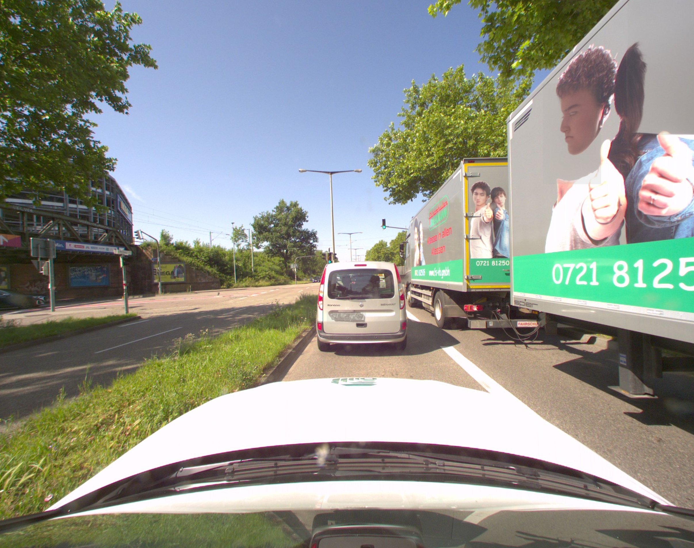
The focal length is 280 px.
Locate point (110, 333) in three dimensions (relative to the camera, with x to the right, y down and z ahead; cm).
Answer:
(-792, 197, 947)

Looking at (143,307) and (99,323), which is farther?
(143,307)

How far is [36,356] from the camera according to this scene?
6763 mm

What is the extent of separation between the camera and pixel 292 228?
240 ft

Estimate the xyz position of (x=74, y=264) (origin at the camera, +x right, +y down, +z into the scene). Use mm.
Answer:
(-32862, -1156, 34077)

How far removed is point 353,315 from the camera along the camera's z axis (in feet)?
17.2

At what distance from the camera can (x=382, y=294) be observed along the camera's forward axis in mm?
5139

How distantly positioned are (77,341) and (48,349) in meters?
1.03

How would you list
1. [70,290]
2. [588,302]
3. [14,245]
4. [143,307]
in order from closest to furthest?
[588,302] → [143,307] → [14,245] → [70,290]

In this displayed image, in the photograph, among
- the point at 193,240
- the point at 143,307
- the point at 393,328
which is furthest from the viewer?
the point at 193,240

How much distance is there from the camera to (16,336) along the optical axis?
26.4 ft

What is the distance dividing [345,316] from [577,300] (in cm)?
337

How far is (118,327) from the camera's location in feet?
35.8

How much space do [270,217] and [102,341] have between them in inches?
2596

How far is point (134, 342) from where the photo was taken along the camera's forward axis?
25.0 ft

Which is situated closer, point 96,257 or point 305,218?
point 96,257

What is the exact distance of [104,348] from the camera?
7020mm

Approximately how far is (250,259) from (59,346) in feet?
178

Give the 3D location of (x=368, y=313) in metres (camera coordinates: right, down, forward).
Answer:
(0.40, 0.72, 5.09)

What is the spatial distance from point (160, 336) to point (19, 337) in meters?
3.91

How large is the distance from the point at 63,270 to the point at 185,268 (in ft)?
40.8

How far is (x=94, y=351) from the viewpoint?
269 inches

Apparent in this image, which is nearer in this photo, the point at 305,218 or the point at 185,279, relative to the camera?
the point at 185,279
